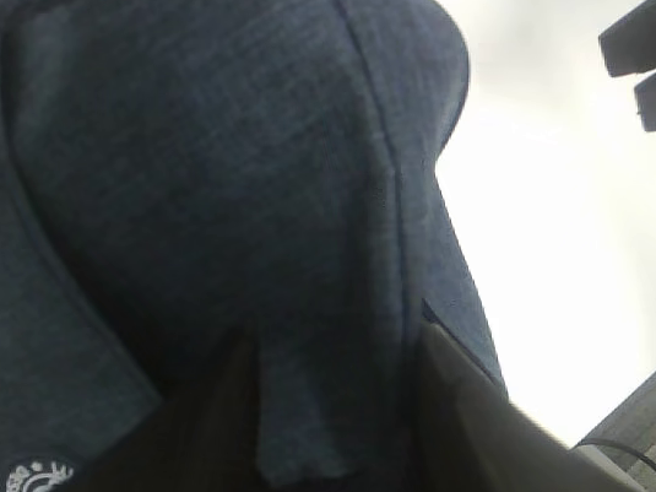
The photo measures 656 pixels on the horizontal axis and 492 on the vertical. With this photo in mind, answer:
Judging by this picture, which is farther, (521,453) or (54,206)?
(54,206)

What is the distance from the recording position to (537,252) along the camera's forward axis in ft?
1.285

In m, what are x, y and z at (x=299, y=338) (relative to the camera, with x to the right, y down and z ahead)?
(-0.006, 0.018, 0.121)

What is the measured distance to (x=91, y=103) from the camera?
0.371ft

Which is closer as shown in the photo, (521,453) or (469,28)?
(521,453)

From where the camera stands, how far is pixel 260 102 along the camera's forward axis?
110mm

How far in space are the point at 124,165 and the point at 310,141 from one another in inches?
1.42

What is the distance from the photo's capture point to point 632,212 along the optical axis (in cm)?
41.7

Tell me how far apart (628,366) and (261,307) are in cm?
37.8

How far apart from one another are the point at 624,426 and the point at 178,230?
151.8cm

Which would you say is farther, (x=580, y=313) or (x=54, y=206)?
(x=580, y=313)

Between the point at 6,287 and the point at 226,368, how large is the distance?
0.179 ft

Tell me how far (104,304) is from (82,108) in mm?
39

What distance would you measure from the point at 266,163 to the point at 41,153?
0.145 ft

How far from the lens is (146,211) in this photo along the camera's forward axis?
11.6cm

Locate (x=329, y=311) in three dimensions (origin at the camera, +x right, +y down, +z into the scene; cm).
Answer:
(0.0, 1.3, 11.9)

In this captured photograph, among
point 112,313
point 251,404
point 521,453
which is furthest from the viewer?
point 112,313

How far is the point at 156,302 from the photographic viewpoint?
0.122 m

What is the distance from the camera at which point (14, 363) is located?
0.413 ft

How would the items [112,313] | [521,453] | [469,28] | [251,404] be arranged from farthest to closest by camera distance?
1. [469,28]
2. [112,313]
3. [251,404]
4. [521,453]

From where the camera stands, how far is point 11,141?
0.383 feet

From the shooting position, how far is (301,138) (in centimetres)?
11.1

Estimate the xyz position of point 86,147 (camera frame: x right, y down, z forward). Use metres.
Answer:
(-0.046, -0.019, 0.115)
